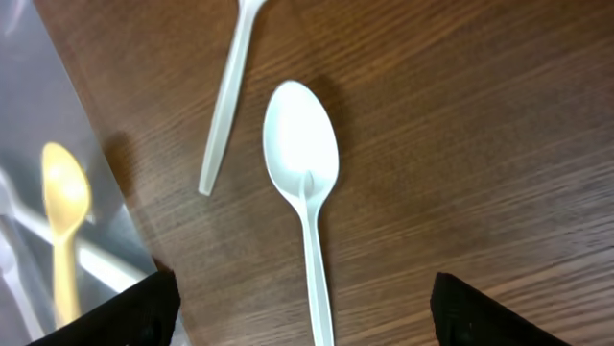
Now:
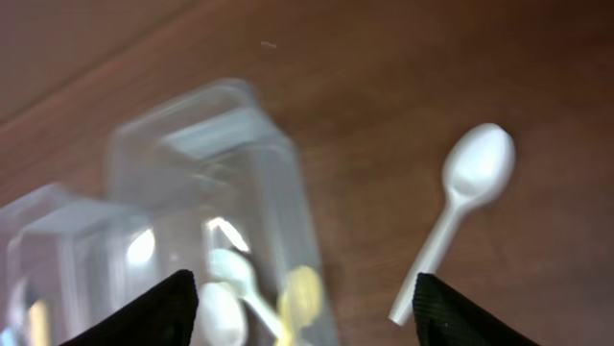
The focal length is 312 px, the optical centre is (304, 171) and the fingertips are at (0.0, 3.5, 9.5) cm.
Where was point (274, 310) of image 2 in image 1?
[42, 217]
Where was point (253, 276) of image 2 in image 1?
[9, 181]
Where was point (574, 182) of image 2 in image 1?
out of view
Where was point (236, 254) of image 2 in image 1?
out of view
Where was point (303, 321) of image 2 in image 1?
[76, 218]
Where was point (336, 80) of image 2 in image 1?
out of view
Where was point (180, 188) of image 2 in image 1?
out of view
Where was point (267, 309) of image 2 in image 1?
[34, 219]
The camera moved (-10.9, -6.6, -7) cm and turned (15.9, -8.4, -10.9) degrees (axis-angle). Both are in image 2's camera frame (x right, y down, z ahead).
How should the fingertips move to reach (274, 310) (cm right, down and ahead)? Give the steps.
Same point in image 1: (42, 217)
Lens distortion: small
Corrected for the turn = (42, 217) rotated by (-15.9, 8.4, 10.9) degrees = (89, 255)
Disparity in x = 89 - 274 = -185 px
Pixels from centre = 89 - 304 = -215 px
Depth = (focal length × move right - pixels from centre × move ahead) / disparity = (312 × (-10.9) - (-215) × (-7)) / (-185) = (-3400.8 - 1505) / (-185) = -4905.8 / (-185) = 26.5 cm
Right of the camera = (x - centre x) × depth / focal length = (274 - 304) × 26.5 / 312 = -2.5 cm
Down from the camera = (y - centre y) × depth / focal length = (310 - 171) × 26.5 / 312 = 11.8 cm
Offset = (right, down, depth) - fingertips = (-2.5, 11.8, 26.5) - (0.0, 3.5, 9.5) = (-2.5, 8.3, 17.0) cm
Between the fingers? no
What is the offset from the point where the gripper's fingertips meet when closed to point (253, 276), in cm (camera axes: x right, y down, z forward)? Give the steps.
Same point in image 1: (9, 181)
Lens distortion: small
Corrected for the turn = (9, 181) rotated by (-15.9, 8.4, 10.9) degrees = (76, 216)
Disparity in x = 76 - 253 = -177 px
Pixels from centre = 76 - 304 = -228 px
Depth = (focal length × move right - pixels from centre × move ahead) / disparity = (312 × (-10.9) - (-228) × (-7)) / (-177) = (-3400.8 - 1596) / (-177) = -4996.8 / (-177) = 28.2 cm
Right of the camera = (x - centre x) × depth / focal length = (253 - 304) × 28.2 / 312 = -4.6 cm
Down from the camera = (y - centre y) × depth / focal length = (276 - 171) × 28.2 / 312 = 9.5 cm
Offset = (right, down, depth) - fingertips = (-4.6, 9.5, 28.2) - (0.0, 3.5, 9.5) = (-4.6, 6.0, 18.7) cm
Between the fingers? no
